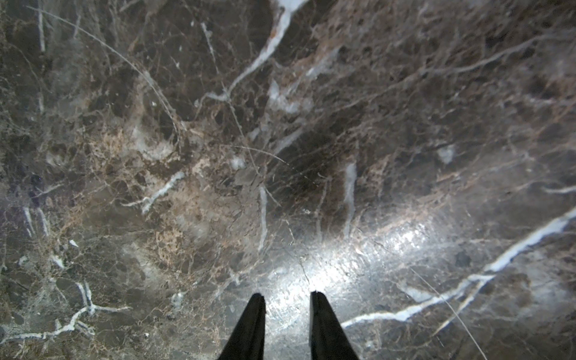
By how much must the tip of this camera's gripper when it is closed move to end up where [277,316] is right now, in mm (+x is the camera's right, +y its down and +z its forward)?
(-6, 36, 47)

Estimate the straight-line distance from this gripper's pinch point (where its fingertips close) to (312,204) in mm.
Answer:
49

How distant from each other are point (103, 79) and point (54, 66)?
0.040 metres

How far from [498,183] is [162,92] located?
0.612ft

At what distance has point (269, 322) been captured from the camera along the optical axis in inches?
5.72

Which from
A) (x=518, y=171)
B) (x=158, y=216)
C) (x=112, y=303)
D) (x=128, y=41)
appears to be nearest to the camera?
(x=518, y=171)

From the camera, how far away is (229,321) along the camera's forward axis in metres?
0.153

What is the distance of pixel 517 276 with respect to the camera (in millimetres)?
104

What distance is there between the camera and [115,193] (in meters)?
0.148

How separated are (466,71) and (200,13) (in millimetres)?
133

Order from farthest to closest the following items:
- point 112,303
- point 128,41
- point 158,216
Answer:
1. point 112,303
2. point 158,216
3. point 128,41

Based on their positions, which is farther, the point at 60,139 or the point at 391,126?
the point at 60,139

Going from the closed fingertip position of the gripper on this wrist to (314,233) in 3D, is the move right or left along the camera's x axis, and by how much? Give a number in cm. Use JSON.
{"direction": "right", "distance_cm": 1.7}

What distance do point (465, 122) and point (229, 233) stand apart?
14.1 cm

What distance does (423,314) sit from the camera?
12.0cm

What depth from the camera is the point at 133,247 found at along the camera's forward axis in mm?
157

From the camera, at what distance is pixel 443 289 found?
114 mm

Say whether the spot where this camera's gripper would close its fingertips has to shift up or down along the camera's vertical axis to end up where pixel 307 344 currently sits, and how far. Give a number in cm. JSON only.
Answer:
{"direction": "down", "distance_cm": 5.5}

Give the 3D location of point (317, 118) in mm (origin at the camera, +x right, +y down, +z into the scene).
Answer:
(17, -33, 107)

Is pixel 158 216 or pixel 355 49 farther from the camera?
pixel 158 216

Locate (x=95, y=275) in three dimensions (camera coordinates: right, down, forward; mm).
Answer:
(-164, 73, 173)

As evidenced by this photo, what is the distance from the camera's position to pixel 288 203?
122 millimetres

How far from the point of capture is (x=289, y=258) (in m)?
0.130

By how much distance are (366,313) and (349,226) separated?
56 millimetres

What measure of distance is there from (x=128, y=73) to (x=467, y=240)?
213 millimetres

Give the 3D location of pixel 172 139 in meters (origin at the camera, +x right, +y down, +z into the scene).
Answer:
(-0.071, -0.027, 0.128)

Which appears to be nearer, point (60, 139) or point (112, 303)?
point (60, 139)
